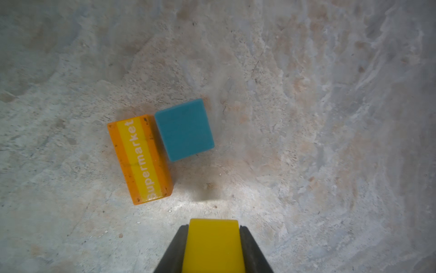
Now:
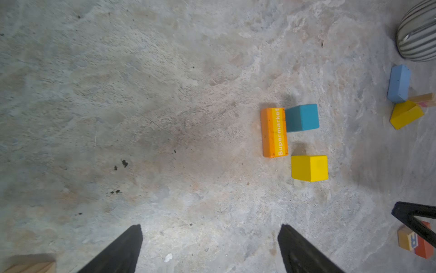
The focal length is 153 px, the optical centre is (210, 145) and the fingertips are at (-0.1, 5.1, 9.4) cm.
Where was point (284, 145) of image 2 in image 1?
[159, 181]
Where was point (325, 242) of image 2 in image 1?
out of view
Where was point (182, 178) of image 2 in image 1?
[11, 243]
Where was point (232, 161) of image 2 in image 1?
[85, 210]
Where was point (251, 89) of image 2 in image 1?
[89, 87]
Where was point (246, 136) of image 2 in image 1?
[99, 170]
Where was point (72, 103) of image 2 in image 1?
out of view
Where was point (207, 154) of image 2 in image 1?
[40, 208]
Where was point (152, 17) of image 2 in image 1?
out of view
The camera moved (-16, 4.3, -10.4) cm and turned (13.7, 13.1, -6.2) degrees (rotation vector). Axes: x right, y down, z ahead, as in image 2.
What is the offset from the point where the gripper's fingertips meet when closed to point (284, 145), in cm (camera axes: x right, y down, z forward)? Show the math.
In image 1: (159, 181)
Lens distortion: small
Without the rotation = (159, 181) rotated by (-13.7, -13.1, 6.2) degrees = (102, 221)
Shift in x = 102 − 284 = -182 px
Pixels from centre = 102 − 210 = -108 px
Depth = (focal length × move right − pixels from centre × move ahead) ÷ shift = (153 × (-16) − (-108) × (-10.4)) ÷ (-182) = (-2448 − 1123.2) ÷ (-182) = -3571.2 ÷ (-182) = 19.6 cm
Right of the camera = (x − centre x) × depth ÷ focal length = (284 − 210) × 19.6 ÷ 153 = 9.5 cm
Down from the camera = (y − centre y) × depth ÷ focal length = (145 − 145) × 19.6 ÷ 153 = 0.0 cm
From the fingertips = (right, down, depth) − fingertips = (9.5, 0.0, 19.6) − (-0.1, 5.1, 9.4) = (9.6, -5.1, 10.2) cm
Would closing now pinch that exact spot? no
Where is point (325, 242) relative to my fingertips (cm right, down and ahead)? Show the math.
In image 1: out of view, so can't triangulate
Estimated depth ≈ 23.6 cm
Right of the camera ≈ 17.8 cm
Down from the camera ≈ 14.0 cm
From the fingertips = (right, down, depth) − fingertips = (17.8, 14.0, 23.6) − (-0.1, 5.1, 9.4) = (17.9, 8.9, 14.2) cm
Would closing now pinch that exact spot? no
